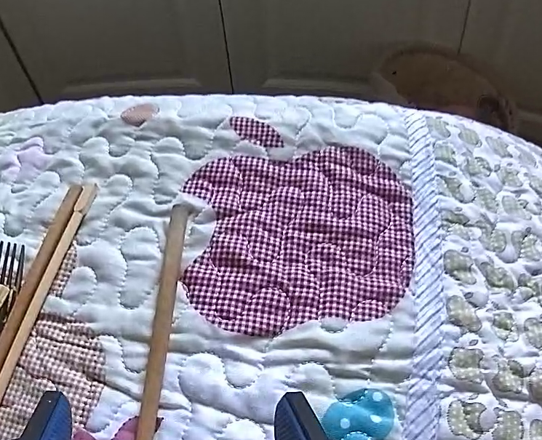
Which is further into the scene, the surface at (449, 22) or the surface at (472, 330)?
The surface at (449, 22)
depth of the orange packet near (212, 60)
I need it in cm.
Not in the image
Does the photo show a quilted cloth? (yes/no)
Yes
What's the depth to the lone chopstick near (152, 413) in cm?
17.6 cm
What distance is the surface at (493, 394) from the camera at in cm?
18.1 cm
